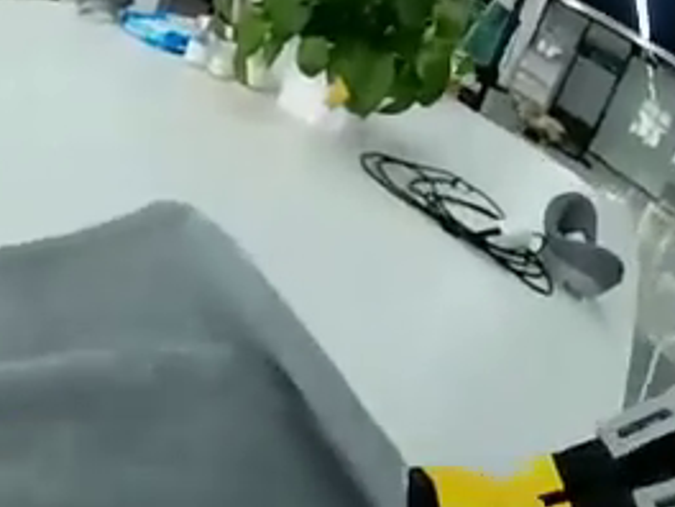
the grey towel near (62, 426) range from camera = 0.221m
estimated 3D distance, pixel (164, 472) to the grey towel near (62, 426) = 0.053m
3D dist the potted plant near (354, 16) to pixel (216, 136) = 0.264m
